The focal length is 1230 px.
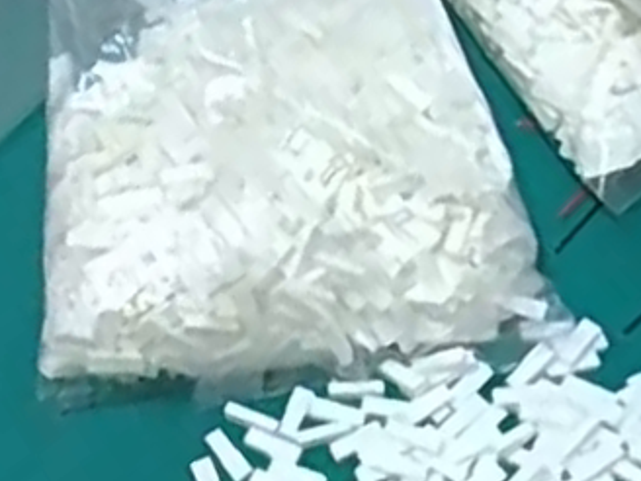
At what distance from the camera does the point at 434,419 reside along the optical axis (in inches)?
16.99

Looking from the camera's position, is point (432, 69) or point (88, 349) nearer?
point (88, 349)

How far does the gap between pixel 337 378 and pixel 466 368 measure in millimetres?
45

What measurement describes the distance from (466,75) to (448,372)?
119 mm

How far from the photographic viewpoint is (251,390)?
434mm

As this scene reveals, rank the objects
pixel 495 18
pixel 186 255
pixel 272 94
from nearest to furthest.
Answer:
pixel 186 255
pixel 272 94
pixel 495 18

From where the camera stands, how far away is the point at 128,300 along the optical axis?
41.0 cm

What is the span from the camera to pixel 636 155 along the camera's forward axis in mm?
478

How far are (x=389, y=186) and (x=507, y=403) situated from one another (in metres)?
0.085

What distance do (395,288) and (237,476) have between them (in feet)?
0.277

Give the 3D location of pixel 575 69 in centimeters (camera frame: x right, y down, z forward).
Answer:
(9.9, -6.7, 48.8)

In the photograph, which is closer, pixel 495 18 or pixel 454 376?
pixel 454 376

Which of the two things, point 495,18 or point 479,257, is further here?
point 495,18

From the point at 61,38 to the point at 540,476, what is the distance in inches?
9.44

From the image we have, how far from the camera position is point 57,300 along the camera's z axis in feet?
1.365

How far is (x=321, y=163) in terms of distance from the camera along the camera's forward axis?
443 mm

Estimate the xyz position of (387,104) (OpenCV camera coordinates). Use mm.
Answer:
(25, -51, 464)

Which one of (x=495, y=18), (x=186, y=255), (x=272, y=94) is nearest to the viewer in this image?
(x=186, y=255)

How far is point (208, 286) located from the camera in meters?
0.413

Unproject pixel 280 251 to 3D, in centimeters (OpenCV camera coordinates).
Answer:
(-1.4, 0.4, 41.9)

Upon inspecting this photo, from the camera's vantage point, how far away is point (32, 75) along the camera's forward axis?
512 mm

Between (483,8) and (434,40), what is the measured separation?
38 mm

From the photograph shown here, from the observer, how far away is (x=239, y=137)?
44.2 cm
